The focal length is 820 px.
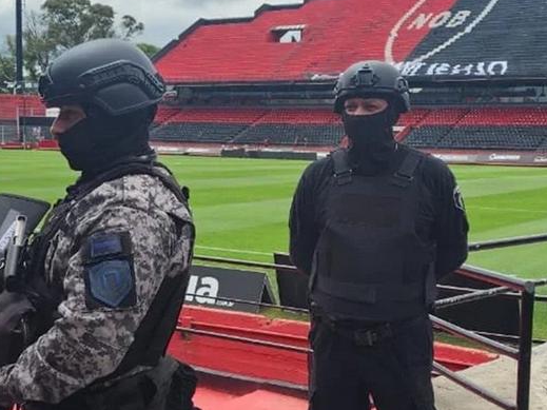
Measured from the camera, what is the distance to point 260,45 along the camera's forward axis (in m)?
54.1

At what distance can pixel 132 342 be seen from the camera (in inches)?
82.2

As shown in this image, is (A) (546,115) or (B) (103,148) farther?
(A) (546,115)

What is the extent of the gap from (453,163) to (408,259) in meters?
32.1

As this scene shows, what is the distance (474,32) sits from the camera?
45320 millimetres

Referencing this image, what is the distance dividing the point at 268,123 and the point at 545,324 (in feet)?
125

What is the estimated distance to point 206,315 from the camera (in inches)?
327

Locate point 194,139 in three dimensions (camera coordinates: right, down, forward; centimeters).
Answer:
(-446, -370, 4640)

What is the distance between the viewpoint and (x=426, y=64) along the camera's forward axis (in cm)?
4403

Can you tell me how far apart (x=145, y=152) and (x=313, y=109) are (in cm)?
4462

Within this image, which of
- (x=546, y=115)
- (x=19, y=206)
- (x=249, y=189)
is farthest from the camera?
(x=546, y=115)

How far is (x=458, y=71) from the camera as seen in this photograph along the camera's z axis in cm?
4179

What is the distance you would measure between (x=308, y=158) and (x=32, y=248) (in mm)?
33487

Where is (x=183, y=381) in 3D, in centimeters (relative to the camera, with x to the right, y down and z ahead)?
(-27, 52, 244)

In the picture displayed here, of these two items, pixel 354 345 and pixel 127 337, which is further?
pixel 354 345

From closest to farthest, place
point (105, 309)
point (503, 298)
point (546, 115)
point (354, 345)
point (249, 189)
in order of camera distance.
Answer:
1. point (105, 309)
2. point (354, 345)
3. point (503, 298)
4. point (249, 189)
5. point (546, 115)

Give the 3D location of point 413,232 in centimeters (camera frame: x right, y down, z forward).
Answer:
(52, 10, 300)

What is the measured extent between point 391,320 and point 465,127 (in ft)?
121

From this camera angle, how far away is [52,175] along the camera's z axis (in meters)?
25.1

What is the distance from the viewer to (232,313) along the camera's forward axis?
26.9ft

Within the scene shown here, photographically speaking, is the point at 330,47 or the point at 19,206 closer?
the point at 19,206

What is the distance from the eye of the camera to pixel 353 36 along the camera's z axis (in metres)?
50.0

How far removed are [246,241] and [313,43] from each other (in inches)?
1560
